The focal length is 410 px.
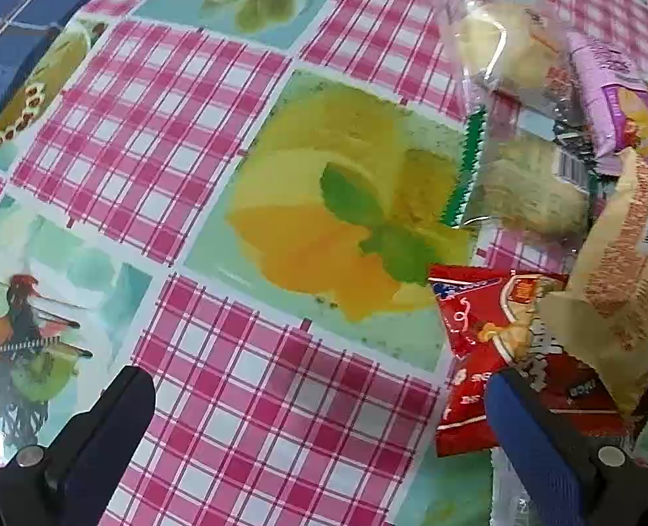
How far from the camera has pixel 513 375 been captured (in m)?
0.097

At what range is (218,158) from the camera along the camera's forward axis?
0.597ft

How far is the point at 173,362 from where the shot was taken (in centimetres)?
15.6

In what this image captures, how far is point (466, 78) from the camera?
0.180 metres

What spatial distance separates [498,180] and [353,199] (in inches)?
2.54

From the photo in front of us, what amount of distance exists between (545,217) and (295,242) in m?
0.110

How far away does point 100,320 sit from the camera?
15.9cm

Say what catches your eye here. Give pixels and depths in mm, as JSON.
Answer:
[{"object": "desk", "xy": [253, 462], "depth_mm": 145}]

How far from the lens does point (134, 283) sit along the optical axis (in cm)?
16.4

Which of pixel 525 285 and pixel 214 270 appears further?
pixel 214 270

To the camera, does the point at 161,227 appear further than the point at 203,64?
No

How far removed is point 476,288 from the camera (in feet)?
0.506

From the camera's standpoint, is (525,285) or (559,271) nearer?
(525,285)

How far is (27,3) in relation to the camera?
218mm

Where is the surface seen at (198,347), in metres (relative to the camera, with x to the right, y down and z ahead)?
(-0.051, 0.035, 0.159)

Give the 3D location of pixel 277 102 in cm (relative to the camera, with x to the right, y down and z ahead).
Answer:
(-2.3, -8.0, 19.1)

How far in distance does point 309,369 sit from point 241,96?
136 millimetres

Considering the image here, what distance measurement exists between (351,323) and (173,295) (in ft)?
0.250
